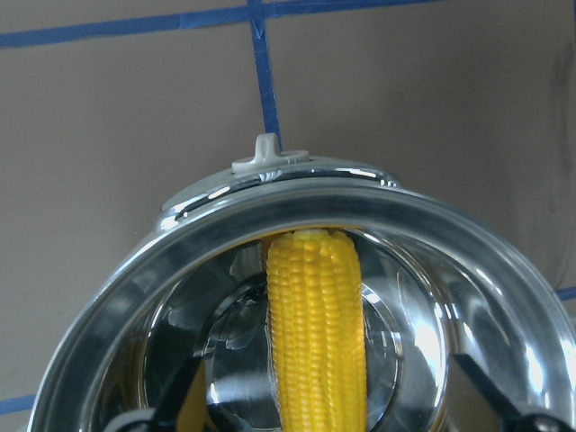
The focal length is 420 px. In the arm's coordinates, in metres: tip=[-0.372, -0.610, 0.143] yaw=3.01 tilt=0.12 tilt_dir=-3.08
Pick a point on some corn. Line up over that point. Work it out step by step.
Corn: pixel (315, 296)
Where the gripper would land: (303, 323)
Gap right in the picture ≈ 0.006 m
Gap up in the picture ≈ 0.015 m
Picture right, in the arm's axes = (cos(yaw), sin(yaw)) = (cos(3.01), sin(3.01)) = (-0.991, 0.131)
Picture up, in the arm's axes = (-sin(yaw), cos(yaw)) = (-0.131, -0.991)
Move = gap right × picture right + gap up × picture up = 0.006 × (-0.991, 0.131) + 0.015 × (-0.131, -0.991) = (-0.008, -0.014) m
Target = tip + move = (-0.372, -0.610) + (-0.008, -0.014) = (-0.380, -0.624) m
Length of the move = √((-0.008)² + (-0.014)²) = 0.016 m
Lined up already (within 0.02 m)? 0.016 < 0.02, so yes
